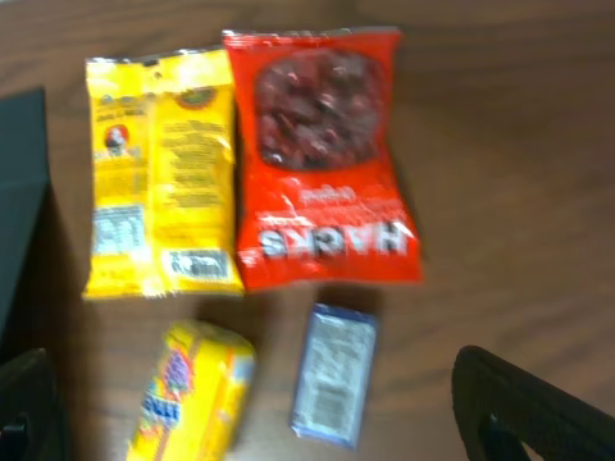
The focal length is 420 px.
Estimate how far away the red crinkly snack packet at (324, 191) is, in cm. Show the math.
Real span ≈ 15.3 cm
Endpoints: (314, 34), (331, 278)
Span in pixels = √((331 − 314)² + (278 − 34)²) = 245 px
Distance = focal length × real span / span in pixels = 420 × 15.3 / 245 = 26.2 cm
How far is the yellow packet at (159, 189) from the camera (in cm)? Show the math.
Real span ≈ 16.8 cm
Endpoints: (154, 58), (163, 293)
Span in pixels = √((163 − 154)² + (293 − 58)²) = 235 px
Distance = focal length × real span / span in pixels = 420 × 16.8 / 235 = 30.0 cm
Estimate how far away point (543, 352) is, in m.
0.241
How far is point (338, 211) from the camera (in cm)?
24.8
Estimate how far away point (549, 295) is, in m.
0.244
